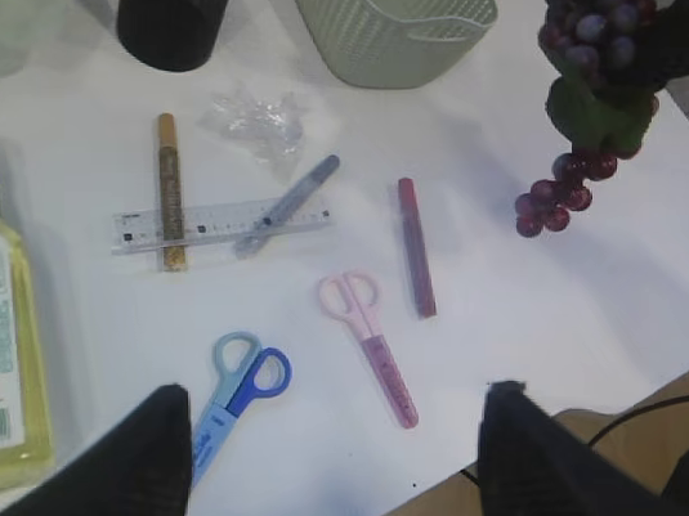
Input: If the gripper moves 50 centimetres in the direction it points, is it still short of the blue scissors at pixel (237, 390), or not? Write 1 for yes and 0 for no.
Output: 0
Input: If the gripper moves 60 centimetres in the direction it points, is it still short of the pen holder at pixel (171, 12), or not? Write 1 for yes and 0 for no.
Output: 0
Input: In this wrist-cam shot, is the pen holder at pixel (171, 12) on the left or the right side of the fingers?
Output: left
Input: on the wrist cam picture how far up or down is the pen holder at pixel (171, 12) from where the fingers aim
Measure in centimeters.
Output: 7.5 centimetres up
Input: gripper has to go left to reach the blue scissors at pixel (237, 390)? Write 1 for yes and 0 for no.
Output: 1
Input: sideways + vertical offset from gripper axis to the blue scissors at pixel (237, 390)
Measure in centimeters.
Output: 5.9 centimetres left, then 14.8 centimetres down
